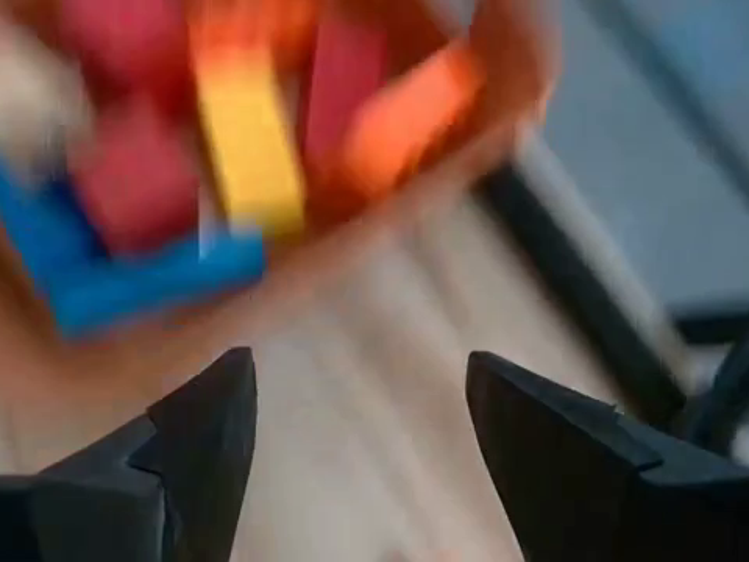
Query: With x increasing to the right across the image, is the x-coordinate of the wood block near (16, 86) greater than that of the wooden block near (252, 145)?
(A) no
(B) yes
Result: (A)
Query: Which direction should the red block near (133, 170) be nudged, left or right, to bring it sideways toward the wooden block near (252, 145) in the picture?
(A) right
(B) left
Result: (A)
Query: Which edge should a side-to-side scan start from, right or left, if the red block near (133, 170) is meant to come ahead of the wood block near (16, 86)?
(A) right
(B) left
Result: (A)
